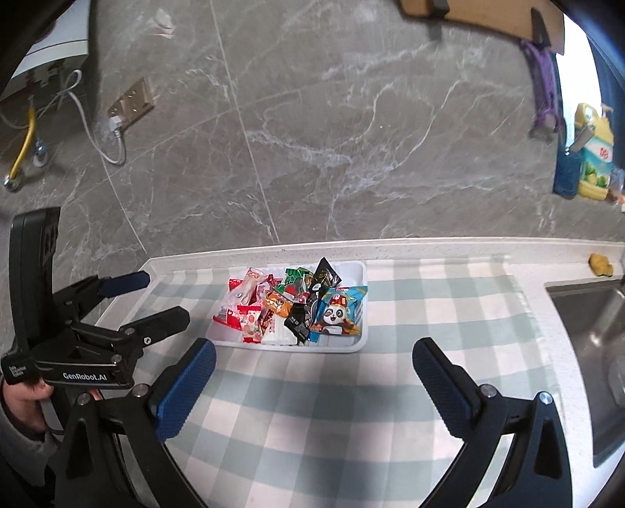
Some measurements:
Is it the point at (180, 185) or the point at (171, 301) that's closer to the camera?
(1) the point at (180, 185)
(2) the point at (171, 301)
(1) the point at (180, 185)
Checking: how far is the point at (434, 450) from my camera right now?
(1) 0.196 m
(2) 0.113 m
(1) 0.196 m
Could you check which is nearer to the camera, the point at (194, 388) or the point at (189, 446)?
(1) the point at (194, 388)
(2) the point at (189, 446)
(1) the point at (194, 388)
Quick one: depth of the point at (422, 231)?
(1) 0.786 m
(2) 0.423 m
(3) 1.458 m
(2) 0.423 m
